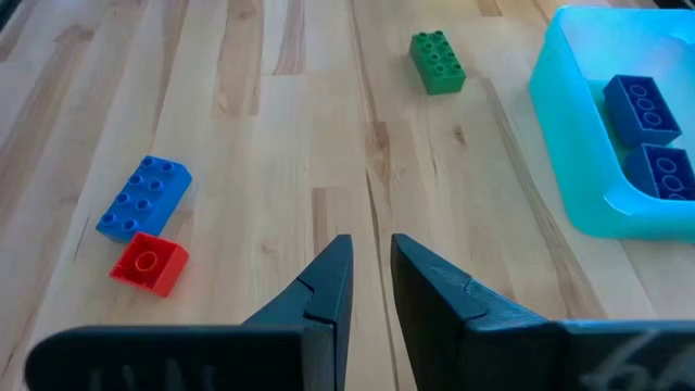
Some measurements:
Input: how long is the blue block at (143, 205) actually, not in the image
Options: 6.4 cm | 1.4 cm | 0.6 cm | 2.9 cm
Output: 6.4 cm
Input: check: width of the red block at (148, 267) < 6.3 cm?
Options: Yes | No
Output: Yes
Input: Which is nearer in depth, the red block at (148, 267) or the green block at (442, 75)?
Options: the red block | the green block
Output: the red block
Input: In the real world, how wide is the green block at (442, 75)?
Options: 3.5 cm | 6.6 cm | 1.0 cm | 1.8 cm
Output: 3.5 cm
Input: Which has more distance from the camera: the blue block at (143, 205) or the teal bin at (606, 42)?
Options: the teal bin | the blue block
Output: the teal bin
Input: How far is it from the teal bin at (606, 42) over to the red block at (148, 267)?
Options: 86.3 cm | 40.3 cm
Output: 40.3 cm
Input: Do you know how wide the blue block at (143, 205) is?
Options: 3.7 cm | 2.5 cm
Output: 3.7 cm
